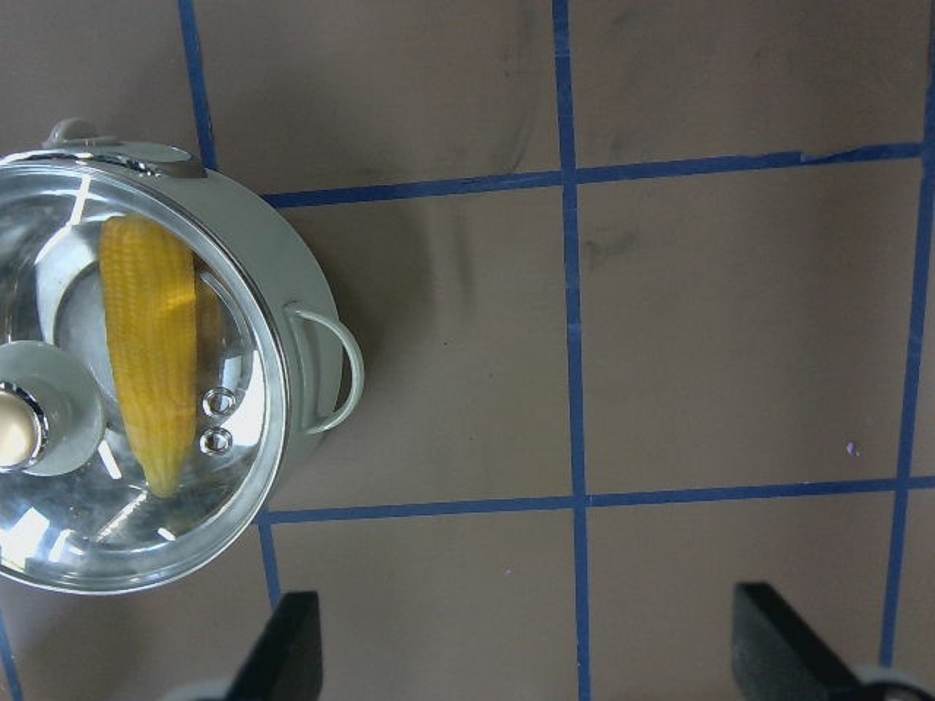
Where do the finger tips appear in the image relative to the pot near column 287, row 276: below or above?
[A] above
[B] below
[B] below
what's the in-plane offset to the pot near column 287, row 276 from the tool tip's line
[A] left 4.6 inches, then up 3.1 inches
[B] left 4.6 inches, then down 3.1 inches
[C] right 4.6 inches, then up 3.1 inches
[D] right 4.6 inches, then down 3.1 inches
[A] left 4.6 inches, then up 3.1 inches
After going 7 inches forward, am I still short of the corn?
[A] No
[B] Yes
[B] Yes
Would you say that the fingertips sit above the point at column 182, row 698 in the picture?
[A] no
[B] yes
[B] yes
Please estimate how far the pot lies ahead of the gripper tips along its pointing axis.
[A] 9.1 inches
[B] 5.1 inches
[A] 9.1 inches
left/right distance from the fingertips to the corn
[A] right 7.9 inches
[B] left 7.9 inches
[B] left 7.9 inches
